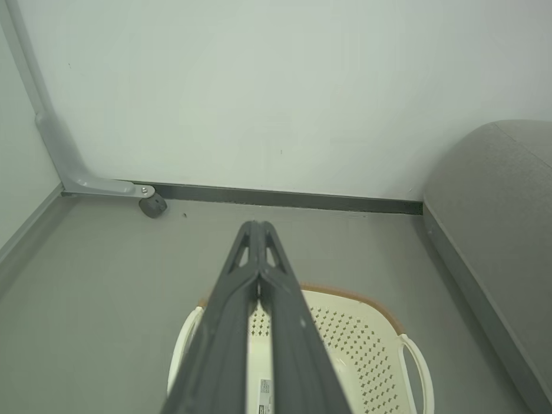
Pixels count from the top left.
Prompt: what's the real distance the basket at pixel (354,343) to the point at (504,79)
Measure in cm. No need to be exact.
Response: The vector from the basket at pixel (354,343) to the point at (504,79) has a length of 62cm.

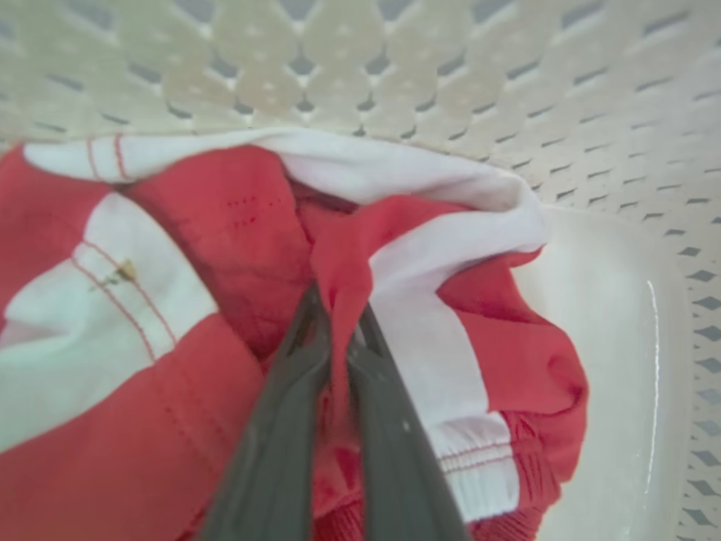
Prompt: what's the real distance the point at (623,301) to the point at (675,324)
Measure in cm. No need to be exact.
Response: The vector from the point at (623,301) to the point at (675,324) has a length of 2cm.

